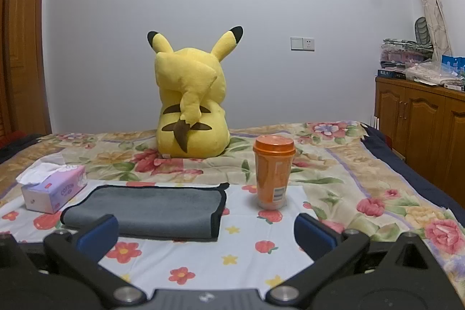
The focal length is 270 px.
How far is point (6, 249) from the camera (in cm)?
6.6
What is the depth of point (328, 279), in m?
0.06
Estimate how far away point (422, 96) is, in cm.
108.7
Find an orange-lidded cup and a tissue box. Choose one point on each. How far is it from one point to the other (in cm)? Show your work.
Orange-lidded cup: pixel (275, 152), depth ≈ 46.0 cm
Tissue box: pixel (47, 197), depth ≈ 47.2 cm
Difference across the image ≈ 45.8 cm
Depth difference = 47.2 − 46.0 = 1.2 cm
Total distance = √(difference across the image² + depth difference²) = √(45.8² + 1.2²) = 45.8 cm
